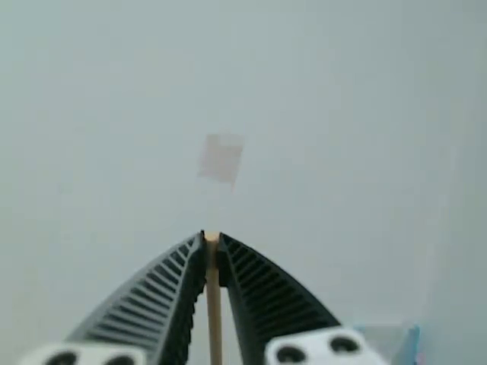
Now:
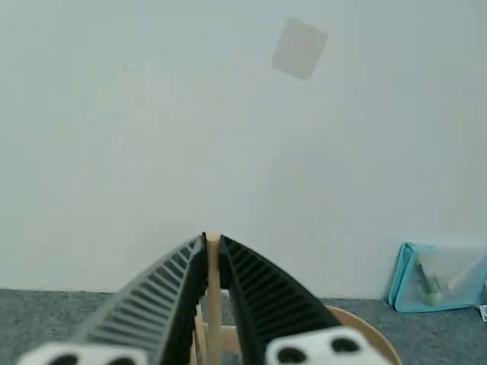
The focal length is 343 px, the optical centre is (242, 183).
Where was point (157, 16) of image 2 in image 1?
[91, 146]
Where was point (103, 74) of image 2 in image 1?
[36, 197]
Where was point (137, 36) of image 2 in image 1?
[71, 162]
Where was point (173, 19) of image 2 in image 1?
[105, 148]
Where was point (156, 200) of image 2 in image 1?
[84, 316]
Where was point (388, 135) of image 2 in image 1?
[302, 234]
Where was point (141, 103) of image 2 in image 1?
[72, 221]
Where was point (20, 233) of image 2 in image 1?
out of view
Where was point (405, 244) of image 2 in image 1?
hidden
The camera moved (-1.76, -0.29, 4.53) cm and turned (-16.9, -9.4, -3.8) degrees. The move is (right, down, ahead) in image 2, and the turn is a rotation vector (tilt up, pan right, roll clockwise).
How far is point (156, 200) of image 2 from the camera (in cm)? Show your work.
In image 1: (84, 316)
Lens distortion: small
Corrected for the turn = (84, 316) rotated by (16.9, 9.4, 3.8) degrees = (151, 197)
Disparity in x = 151 - 156 = -5 px, too small to triangulate
Estimated depth ≈ 42.9 cm
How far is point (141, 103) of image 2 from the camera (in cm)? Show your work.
In image 1: (72, 221)
Lens distortion: small
Corrected for the turn = (72, 221) rotated by (16.9, 9.4, 3.8) degrees = (137, 111)
Disparity in y = 111 - 103 = 8 px, too small to triangulate
Estimated depth ≈ 37.8 cm
